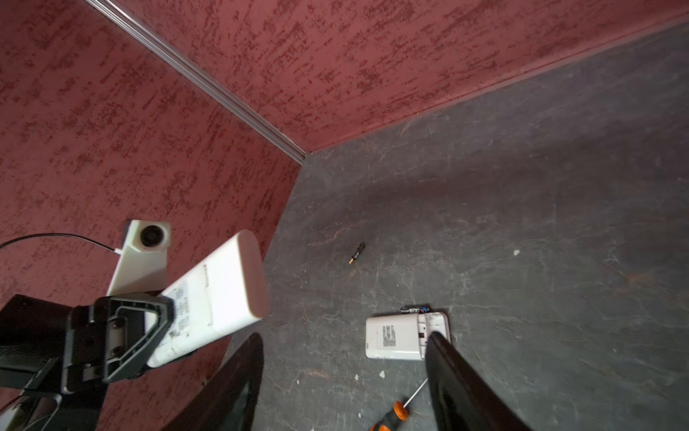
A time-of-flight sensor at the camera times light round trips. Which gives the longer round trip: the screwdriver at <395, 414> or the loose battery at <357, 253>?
the loose battery
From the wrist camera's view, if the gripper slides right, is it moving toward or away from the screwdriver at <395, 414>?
toward
